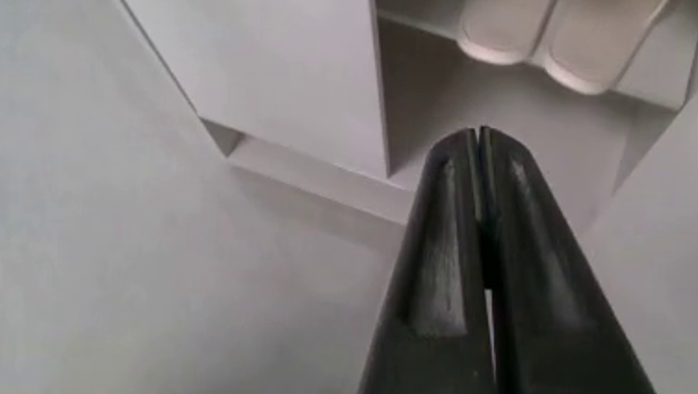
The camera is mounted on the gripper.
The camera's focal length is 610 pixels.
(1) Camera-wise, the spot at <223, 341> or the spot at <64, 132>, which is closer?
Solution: spot at <223, 341>
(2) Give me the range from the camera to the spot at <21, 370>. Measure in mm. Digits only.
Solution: 809
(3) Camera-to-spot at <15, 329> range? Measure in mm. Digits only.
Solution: 824
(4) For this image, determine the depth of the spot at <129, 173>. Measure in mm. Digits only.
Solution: 876
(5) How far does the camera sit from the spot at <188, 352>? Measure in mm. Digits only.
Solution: 777
